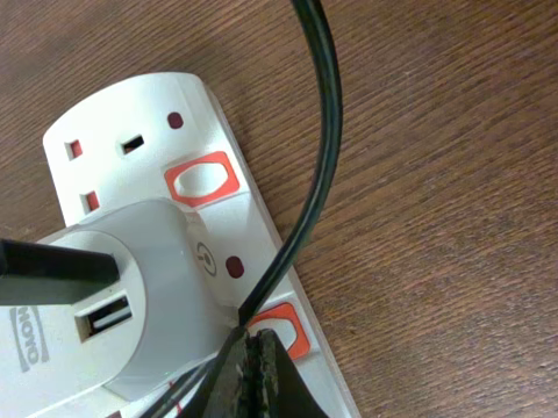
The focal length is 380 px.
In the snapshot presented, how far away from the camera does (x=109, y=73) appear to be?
0.17 meters

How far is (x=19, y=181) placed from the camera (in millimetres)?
170

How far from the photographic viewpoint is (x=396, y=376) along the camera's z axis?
0.12m

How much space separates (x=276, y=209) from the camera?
142 mm

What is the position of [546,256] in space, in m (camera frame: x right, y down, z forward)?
(0.083, 0.015, 0.121)

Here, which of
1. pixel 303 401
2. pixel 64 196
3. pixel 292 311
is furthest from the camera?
pixel 64 196

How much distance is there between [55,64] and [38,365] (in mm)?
153

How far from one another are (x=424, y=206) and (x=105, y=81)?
0.15 m

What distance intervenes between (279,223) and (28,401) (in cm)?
9.0

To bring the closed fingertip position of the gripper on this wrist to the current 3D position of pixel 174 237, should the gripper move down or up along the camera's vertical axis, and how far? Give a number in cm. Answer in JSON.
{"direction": "up", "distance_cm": 2.7}

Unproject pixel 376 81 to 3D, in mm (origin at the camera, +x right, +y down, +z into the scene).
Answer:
(36, -47, 142)

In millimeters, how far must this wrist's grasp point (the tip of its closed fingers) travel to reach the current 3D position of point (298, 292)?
29

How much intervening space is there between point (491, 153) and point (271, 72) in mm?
85

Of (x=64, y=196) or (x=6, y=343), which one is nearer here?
(x=6, y=343)

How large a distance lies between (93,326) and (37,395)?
20 millimetres

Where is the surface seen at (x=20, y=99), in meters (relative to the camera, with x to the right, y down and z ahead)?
(-0.129, -0.055, 0.179)

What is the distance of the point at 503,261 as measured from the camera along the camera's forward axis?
123 millimetres

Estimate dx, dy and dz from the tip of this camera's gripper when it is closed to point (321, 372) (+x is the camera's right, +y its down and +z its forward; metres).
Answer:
(0.018, 0.013, 0.016)

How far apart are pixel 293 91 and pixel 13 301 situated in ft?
0.38

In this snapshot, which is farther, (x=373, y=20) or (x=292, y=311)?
(x=373, y=20)

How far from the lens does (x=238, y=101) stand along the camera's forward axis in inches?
6.00

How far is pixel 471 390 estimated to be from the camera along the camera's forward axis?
4.68 inches

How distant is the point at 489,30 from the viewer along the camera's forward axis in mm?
137

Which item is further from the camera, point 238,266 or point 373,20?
point 373,20

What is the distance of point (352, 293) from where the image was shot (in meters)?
0.13

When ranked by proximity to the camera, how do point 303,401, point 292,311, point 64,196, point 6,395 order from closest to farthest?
point 303,401, point 6,395, point 292,311, point 64,196

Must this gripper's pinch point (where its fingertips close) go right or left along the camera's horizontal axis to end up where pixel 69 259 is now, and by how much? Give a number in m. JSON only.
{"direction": "left", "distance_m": 0.037}
